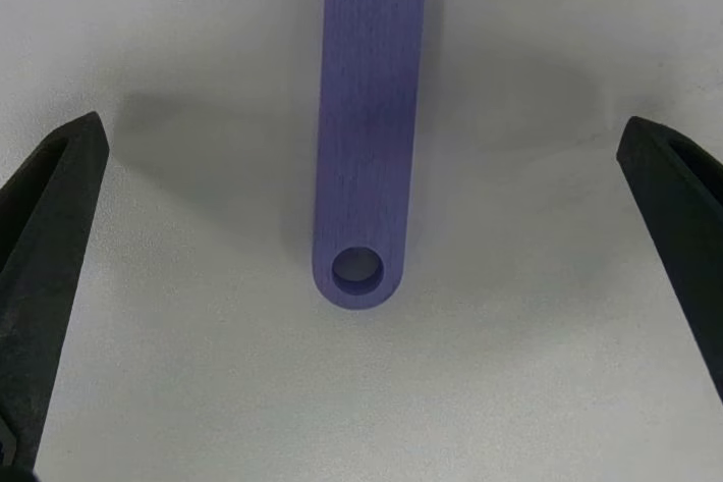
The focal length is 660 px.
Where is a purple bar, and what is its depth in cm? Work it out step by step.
Position in the image: (370, 71)
Edge pixels: (321, 65), (419, 71)
Size in the image = √((419 − 321)² + (71 − 65)²) = 98 px
Real size ≈ 1.8 cm
Distance = focal length × real size / size in the image = 660 × 1.8 / 98 = 12.1 cm
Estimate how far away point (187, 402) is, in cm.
14.4
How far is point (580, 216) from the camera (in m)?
0.14
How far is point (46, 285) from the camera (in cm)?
9.2
